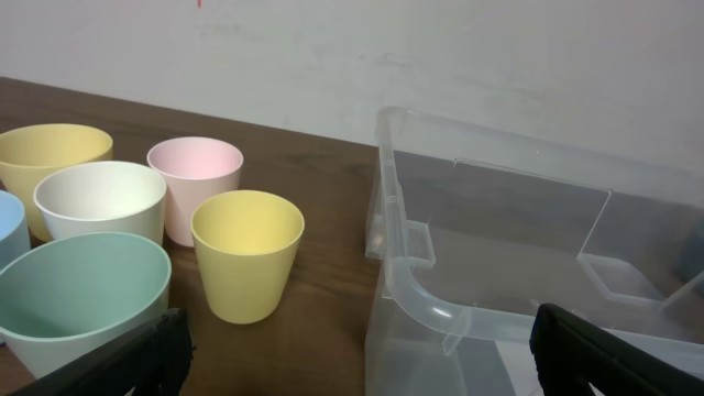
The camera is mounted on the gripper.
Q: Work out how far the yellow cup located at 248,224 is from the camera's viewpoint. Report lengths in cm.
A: Estimated at 29.3 centimeters.
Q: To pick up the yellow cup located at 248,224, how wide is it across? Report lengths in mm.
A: Maybe 69 millimeters.
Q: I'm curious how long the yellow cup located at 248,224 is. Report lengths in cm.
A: About 10.0 centimeters.
